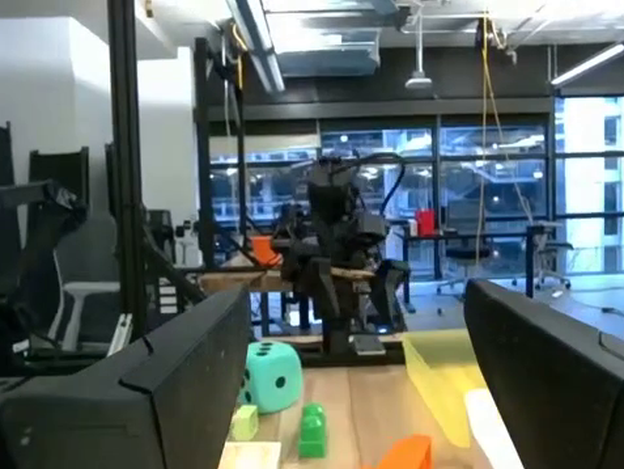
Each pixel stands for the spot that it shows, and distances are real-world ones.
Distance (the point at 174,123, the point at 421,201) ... 2.47 m
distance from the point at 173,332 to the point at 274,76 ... 4.06 m
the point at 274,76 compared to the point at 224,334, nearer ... the point at 224,334
